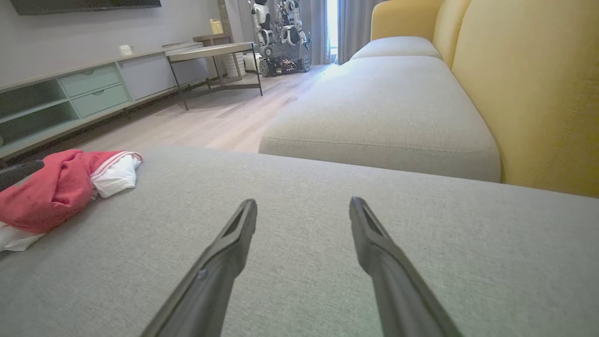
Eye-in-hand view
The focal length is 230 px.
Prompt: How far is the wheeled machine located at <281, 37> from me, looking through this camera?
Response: 307.0 cm

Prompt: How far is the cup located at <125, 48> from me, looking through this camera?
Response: 193.4 cm

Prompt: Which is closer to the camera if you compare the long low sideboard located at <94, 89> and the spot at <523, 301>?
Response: the spot at <523, 301>

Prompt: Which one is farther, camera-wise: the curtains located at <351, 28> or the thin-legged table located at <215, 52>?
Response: the curtains

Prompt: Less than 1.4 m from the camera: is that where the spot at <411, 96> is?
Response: yes

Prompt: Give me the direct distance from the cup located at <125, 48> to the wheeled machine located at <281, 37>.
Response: 188.2 cm

